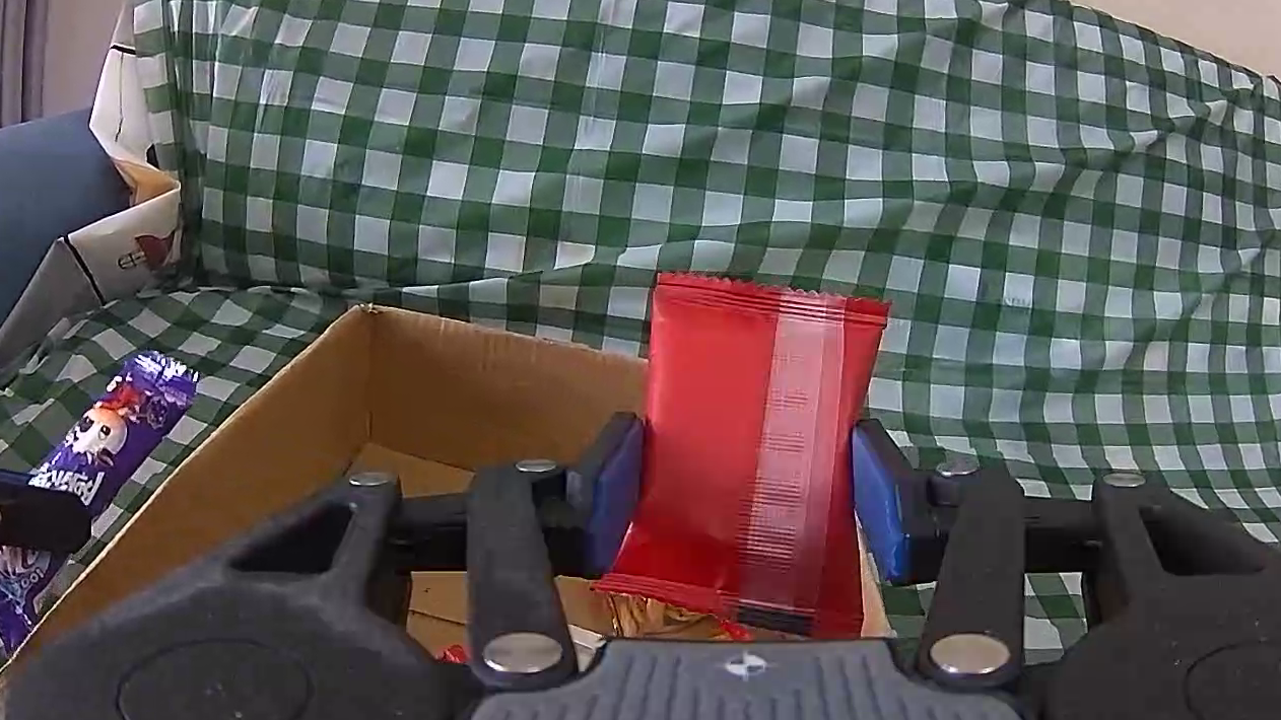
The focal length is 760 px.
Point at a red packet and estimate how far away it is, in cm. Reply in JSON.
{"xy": [757, 374], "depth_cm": 13.7}
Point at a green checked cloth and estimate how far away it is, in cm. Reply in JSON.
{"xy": [487, 104], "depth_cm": 62.2}
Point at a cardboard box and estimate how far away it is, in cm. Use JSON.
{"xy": [419, 398], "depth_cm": 42.9}
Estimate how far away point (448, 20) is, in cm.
62.2
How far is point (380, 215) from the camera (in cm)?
60.0
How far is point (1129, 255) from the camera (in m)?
0.71
